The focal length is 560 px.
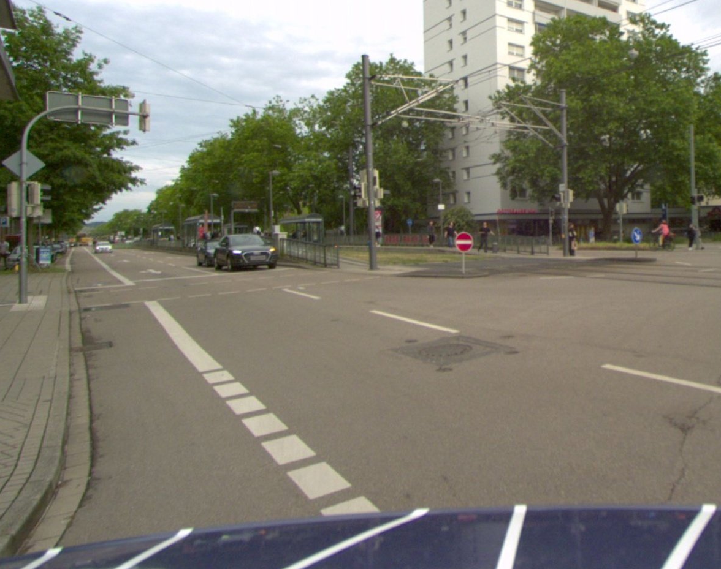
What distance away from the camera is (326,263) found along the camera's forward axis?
2457 centimetres

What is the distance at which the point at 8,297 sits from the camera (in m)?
19.8

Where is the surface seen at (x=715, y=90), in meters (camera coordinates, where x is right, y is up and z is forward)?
(30.61, 16.75, 40.93)

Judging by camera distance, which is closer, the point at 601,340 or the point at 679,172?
the point at 601,340

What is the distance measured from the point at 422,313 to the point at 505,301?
2071mm

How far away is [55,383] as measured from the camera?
8256mm

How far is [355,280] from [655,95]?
1300 inches

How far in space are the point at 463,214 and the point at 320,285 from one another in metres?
40.5

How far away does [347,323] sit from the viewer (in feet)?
35.9

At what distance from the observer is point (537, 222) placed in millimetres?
61519

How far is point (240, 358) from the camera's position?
8935mm

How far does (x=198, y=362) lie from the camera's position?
8.95m

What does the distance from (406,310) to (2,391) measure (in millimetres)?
6183

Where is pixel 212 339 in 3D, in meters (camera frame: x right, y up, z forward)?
(-2.26, -0.88, 10.74)

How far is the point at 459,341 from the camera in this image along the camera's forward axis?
27.4 ft

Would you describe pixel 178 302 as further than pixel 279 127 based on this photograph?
No

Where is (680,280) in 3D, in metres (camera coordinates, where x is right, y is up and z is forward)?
(8.49, 0.00, 13.28)

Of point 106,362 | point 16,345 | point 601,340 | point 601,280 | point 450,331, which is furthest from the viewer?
point 601,280

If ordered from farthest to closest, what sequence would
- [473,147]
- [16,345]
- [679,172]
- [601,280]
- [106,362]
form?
[473,147] > [679,172] > [601,280] > [16,345] > [106,362]

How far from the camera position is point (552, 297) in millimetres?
11918

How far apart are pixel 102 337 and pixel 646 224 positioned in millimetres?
72049

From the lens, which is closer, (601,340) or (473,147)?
(601,340)

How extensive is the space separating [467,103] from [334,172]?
59.0ft
